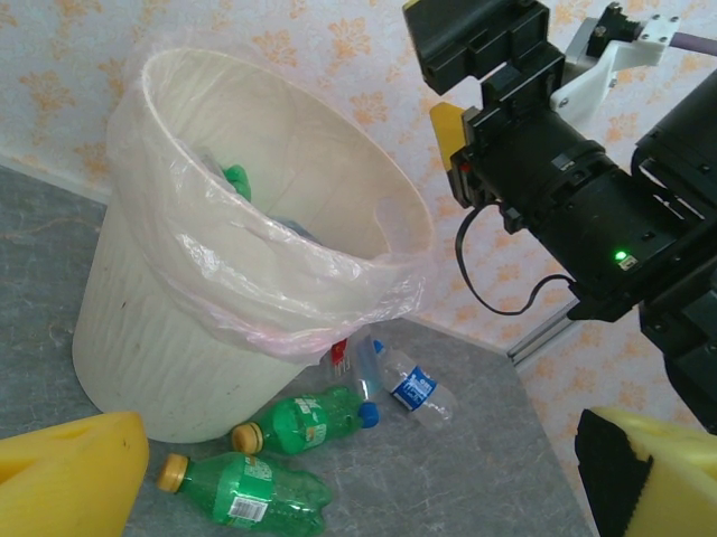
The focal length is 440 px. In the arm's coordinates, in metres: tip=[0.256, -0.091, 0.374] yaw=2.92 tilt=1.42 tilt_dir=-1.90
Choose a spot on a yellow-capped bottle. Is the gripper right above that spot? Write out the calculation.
Yellow-capped bottle: at (252, 491)
Where the gripper would land: below the picture
Error right in the picture ≈ 0.098 m
Error up in the picture ≈ 0.140 m
Picture right, in the arm's axes = (cos(yaw), sin(yaw)) = (cos(2.92), sin(2.92)) = (-0.976, 0.220)
Picture up, in the arm's axes = (-sin(yaw), cos(yaw)) = (-0.220, -0.976)
Move = error right · picture right + error up · picture up = 0.098 · (-0.976, 0.220) + 0.140 · (-0.220, -0.976) = (-0.126, -0.115) m
Target = tip + move = (0.256, -0.091) + (-0.126, -0.115) = (0.130, -0.206) m
Distance to move = √((-0.126)² + (-0.115)²) = 0.171 m
Lined up (within 0.02 m)? 0.171 ≥ 0.02, so no
